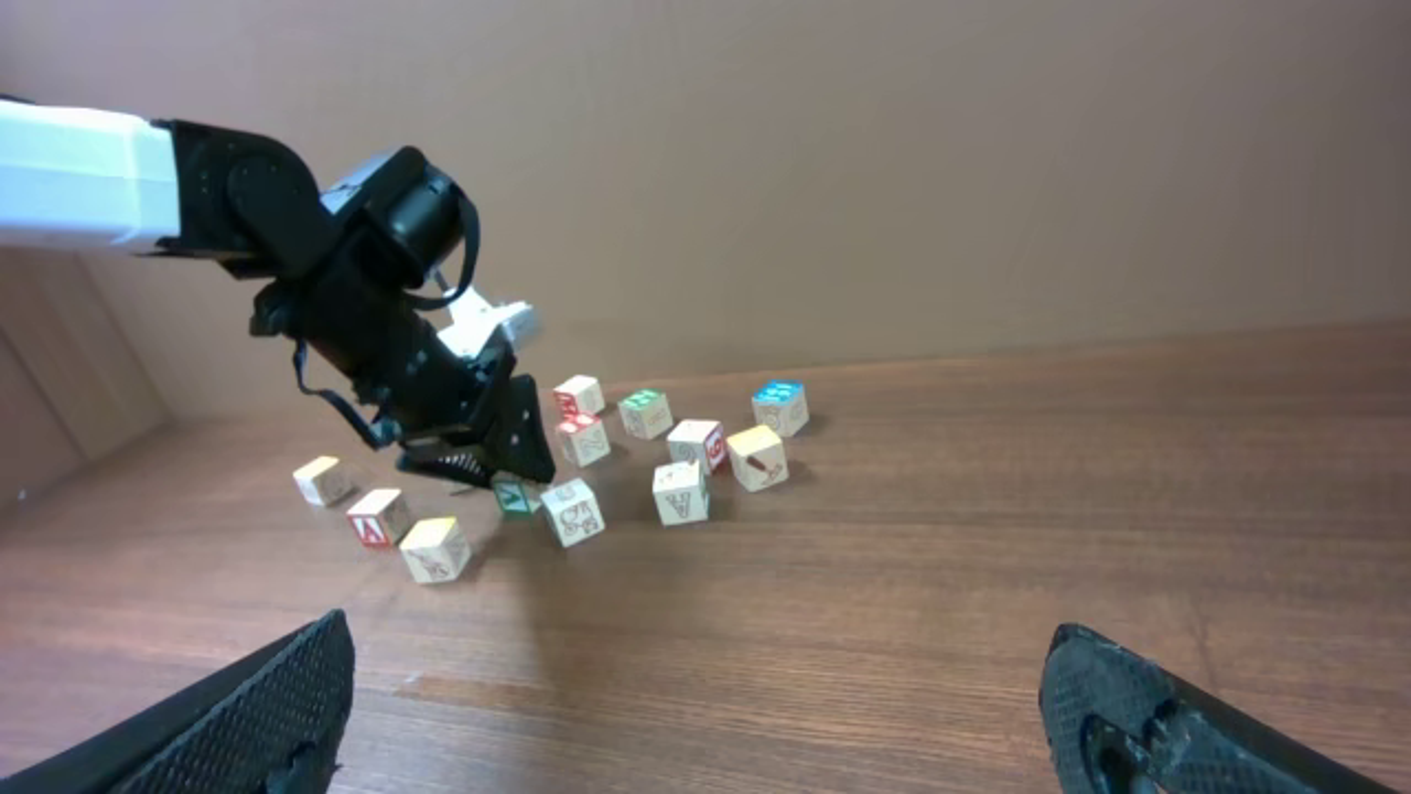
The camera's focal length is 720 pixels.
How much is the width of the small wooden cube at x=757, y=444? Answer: about 3.6 cm
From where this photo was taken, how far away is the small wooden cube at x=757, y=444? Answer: about 47.1 cm
